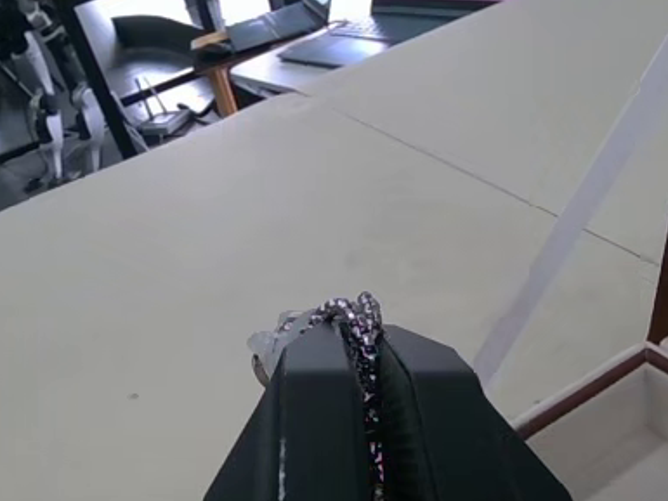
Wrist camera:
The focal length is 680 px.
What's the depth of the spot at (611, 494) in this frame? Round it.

approx. 20 cm

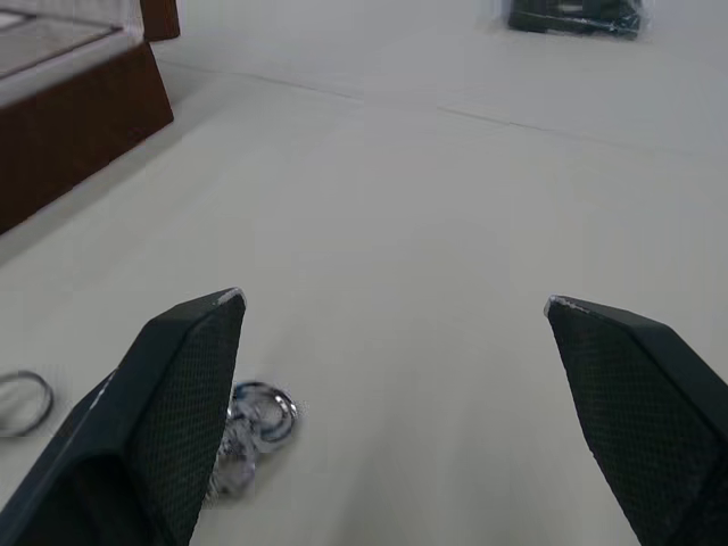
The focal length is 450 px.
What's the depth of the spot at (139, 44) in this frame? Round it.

approx. 26 cm

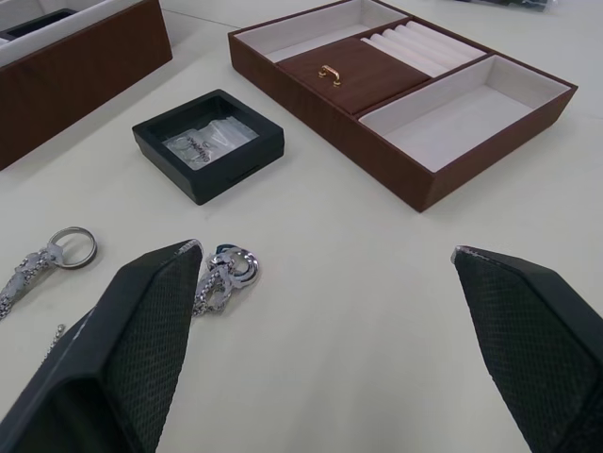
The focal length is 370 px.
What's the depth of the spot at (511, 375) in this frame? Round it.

approx. 8 cm

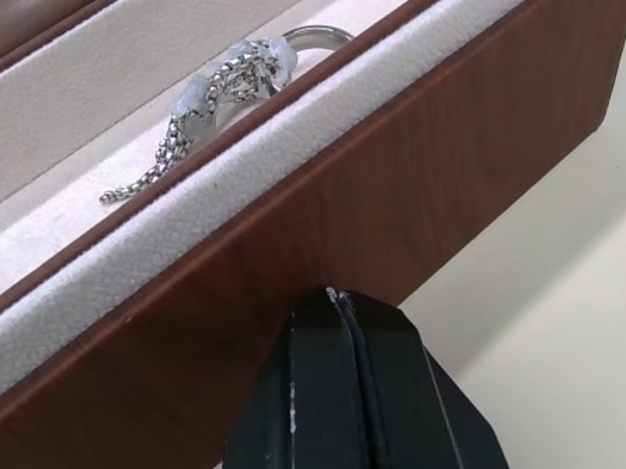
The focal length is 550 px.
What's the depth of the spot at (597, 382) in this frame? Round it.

approx. 10 cm

